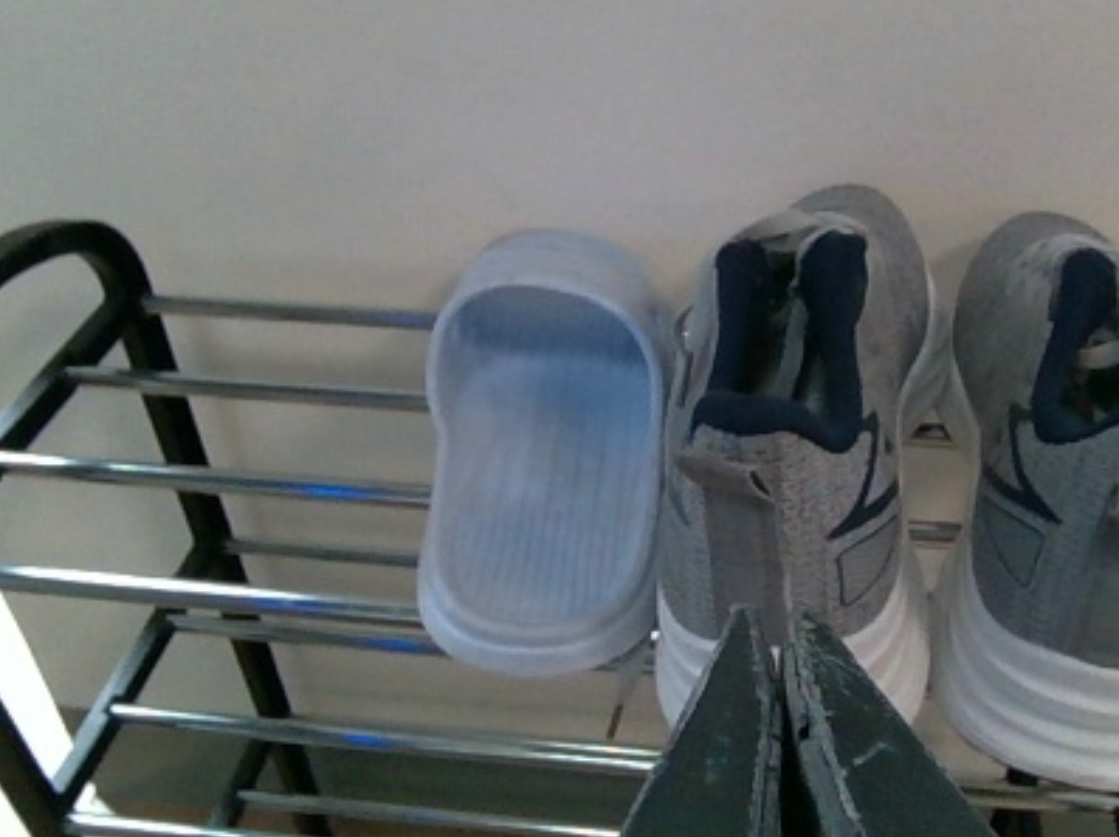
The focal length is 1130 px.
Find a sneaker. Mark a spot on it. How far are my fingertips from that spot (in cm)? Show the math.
Where the fingertips would meet: pixel (774, 640), depth ≈ 10.0 cm
Sneaker: pixel (1100, 359), depth ≈ 34.8 cm
Ahead = object depth - fingertip depth = 34.8 - 10.0 = 24.8 cm
Right of the fingertips ≈ 12.1 cm
Down from the fingertips ≈ -3.1 cm
Distance = sqrt(ahead^2 + right^2 + down^2) = sqrt(24.8^2 + 12.1^2 + (-3.1)^2) = 27.8 cm
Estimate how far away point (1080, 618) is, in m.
0.286
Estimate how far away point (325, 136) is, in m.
0.477
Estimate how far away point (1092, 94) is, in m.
0.442
